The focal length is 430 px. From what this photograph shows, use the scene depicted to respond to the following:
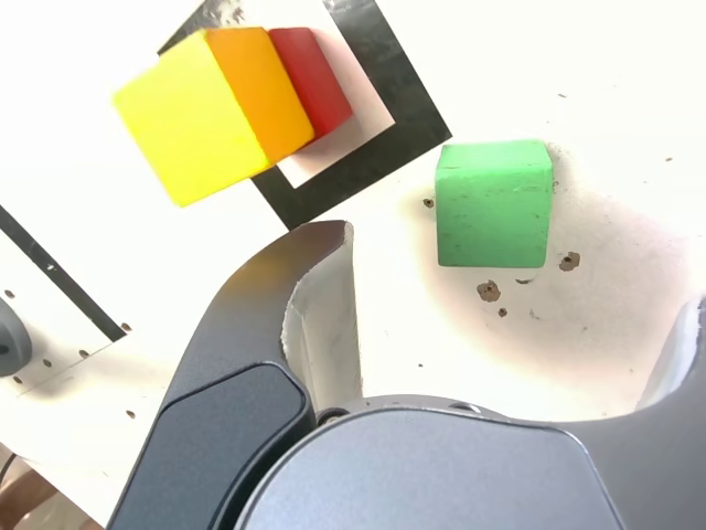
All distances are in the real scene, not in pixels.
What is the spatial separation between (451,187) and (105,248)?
0.755 feet

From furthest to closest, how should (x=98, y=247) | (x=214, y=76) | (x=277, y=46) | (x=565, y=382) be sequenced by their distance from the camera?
(x=98, y=247) > (x=565, y=382) > (x=277, y=46) > (x=214, y=76)

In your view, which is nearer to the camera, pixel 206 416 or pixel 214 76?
pixel 206 416

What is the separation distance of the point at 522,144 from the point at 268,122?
0.10m

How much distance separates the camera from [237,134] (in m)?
0.12

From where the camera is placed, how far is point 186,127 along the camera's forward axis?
128mm

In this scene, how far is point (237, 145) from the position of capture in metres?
0.13

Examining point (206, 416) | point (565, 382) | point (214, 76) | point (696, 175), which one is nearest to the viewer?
point (206, 416)

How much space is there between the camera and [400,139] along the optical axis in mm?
193

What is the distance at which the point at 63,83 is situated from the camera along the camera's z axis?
225 millimetres

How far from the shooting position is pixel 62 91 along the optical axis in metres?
0.23

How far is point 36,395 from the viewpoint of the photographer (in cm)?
39.6

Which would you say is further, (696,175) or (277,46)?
(696,175)

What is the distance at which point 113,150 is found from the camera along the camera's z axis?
0.24 m

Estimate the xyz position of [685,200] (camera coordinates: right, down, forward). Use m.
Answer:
(0.138, -0.027, 0.175)

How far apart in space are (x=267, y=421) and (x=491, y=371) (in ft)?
0.67

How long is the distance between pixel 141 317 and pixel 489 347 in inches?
9.14

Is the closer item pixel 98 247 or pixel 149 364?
pixel 98 247

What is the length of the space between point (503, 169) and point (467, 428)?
4.56 inches

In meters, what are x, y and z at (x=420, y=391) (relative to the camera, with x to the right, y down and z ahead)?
(0.044, 0.078, 0.266)

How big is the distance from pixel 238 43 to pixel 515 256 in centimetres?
12.1

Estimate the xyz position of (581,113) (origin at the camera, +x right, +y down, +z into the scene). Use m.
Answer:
(0.092, -0.060, 0.169)

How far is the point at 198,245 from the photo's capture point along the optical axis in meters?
0.26
